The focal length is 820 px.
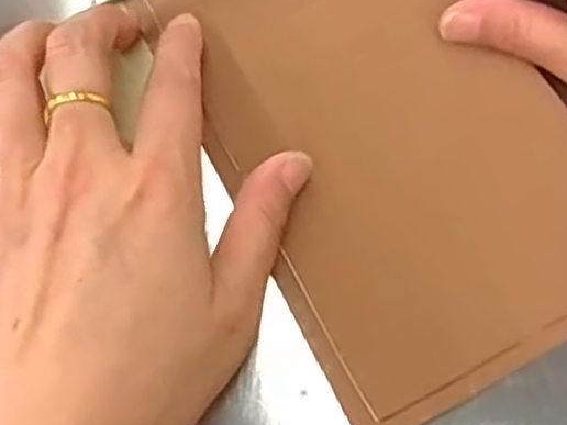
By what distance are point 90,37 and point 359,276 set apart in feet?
0.37

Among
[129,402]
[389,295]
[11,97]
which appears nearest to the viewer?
[129,402]

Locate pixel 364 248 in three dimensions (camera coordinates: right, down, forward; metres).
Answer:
(0.026, 0.012, 0.269)

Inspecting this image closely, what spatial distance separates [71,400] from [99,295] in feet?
0.09

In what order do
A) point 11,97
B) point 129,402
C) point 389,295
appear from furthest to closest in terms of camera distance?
point 389,295, point 11,97, point 129,402

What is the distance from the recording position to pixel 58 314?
214 mm

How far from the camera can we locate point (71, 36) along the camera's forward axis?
24.1 cm

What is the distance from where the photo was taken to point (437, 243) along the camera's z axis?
10.66 inches

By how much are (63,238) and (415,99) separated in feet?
0.42

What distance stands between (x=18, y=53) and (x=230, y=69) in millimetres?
76

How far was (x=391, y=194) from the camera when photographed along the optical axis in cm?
27.4

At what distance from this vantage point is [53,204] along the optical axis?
22.5 centimetres

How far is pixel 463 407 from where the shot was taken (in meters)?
0.25

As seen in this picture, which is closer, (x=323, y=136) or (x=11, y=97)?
(x=11, y=97)

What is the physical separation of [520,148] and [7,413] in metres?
0.18

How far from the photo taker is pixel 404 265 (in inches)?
10.59

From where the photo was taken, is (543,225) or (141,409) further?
(543,225)

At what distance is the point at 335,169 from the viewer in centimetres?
27.4

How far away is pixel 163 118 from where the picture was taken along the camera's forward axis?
0.800 feet

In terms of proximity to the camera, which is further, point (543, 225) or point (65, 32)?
point (543, 225)

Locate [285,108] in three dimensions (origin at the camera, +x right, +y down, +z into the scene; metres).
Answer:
(0.001, -0.036, 0.281)

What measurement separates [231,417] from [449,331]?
0.07m

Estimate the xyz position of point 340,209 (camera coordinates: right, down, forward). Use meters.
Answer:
(0.019, -0.001, 0.271)
